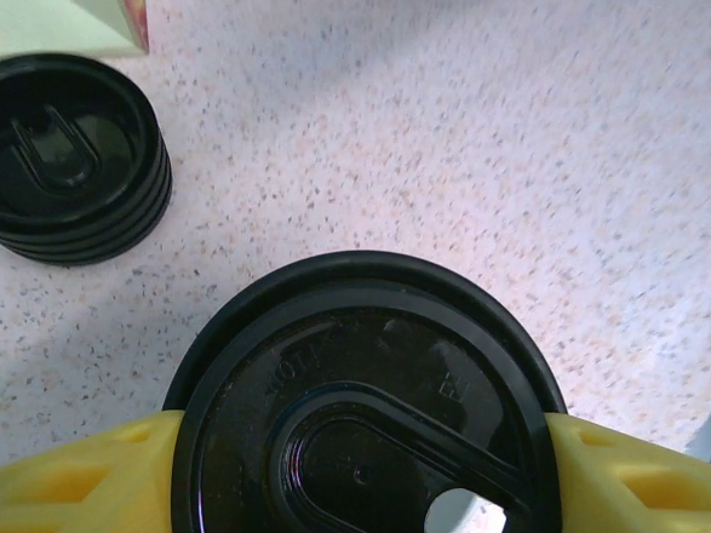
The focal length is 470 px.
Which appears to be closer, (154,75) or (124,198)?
(124,198)

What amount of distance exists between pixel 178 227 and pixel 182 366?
0.170 meters

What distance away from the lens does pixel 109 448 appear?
0.245 feet

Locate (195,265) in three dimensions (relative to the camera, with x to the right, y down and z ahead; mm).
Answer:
(-82, 0, 243)

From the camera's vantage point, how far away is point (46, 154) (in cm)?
21.2

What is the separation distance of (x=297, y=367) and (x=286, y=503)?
23 millimetres

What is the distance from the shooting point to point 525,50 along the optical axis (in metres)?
0.331

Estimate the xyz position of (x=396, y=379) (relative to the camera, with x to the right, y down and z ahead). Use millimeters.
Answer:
(8, 21, 89)

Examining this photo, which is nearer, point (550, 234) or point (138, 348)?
point (138, 348)

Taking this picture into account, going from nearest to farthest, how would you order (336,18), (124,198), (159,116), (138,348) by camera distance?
(124,198) < (138,348) < (159,116) < (336,18)

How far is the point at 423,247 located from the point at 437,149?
6.8 centimetres

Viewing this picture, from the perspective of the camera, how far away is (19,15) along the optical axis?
0.256 meters

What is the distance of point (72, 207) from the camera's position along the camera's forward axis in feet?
0.652

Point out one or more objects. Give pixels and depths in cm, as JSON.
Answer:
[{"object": "black lid", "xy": [356, 427], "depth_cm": 8.6}]

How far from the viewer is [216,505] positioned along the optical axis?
82mm

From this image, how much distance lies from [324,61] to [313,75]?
0.014 metres

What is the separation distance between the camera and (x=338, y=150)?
28.0 centimetres

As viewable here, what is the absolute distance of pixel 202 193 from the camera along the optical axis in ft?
0.850
